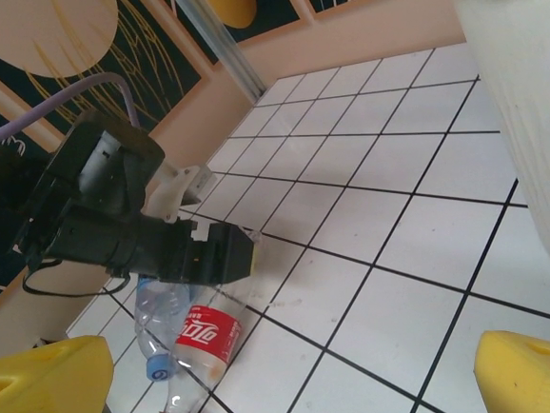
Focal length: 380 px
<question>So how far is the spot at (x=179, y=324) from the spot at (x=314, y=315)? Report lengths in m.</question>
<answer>0.187 m</answer>
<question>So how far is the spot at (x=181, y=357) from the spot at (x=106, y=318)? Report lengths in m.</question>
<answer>0.301 m</answer>
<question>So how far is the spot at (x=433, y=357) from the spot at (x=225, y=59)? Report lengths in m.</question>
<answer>0.806 m</answer>
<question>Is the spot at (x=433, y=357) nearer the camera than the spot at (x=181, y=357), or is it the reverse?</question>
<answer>the spot at (x=433, y=357)</answer>
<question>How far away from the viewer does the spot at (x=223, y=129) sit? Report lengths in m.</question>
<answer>0.927 m</answer>
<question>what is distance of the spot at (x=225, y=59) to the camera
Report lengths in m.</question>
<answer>0.903 m</answer>
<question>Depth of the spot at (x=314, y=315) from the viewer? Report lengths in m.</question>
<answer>0.394 m</answer>
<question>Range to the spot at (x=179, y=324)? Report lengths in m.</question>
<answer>0.478 m</answer>
